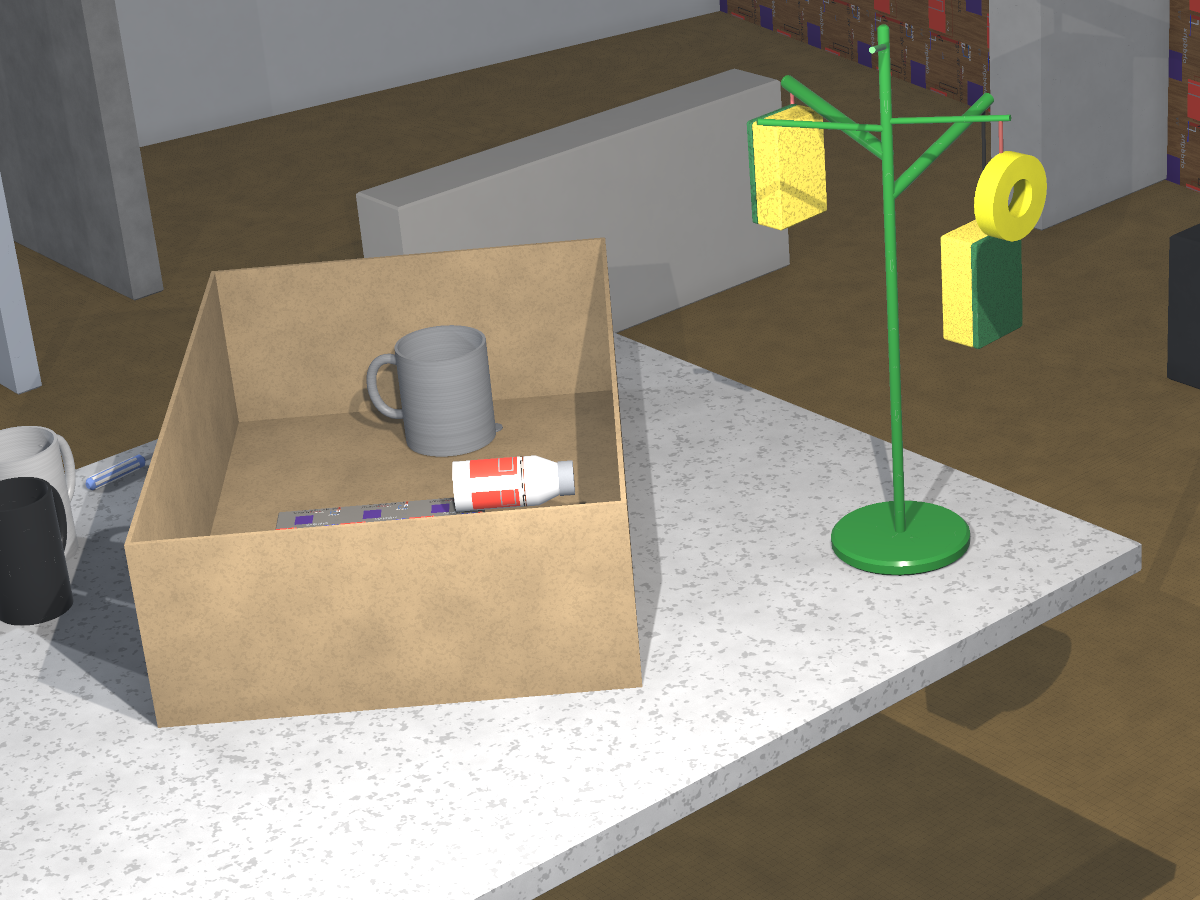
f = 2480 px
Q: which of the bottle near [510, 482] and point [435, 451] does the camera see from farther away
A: point [435, 451]
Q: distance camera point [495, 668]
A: 2.02 m
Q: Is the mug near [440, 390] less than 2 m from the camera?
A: no
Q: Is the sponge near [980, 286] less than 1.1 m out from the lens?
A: no
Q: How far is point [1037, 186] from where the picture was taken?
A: 2.03 m
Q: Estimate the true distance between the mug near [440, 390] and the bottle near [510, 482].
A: 0.33 m
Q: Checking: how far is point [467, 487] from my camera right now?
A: 2.12 m
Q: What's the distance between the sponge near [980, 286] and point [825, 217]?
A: 2.69 m
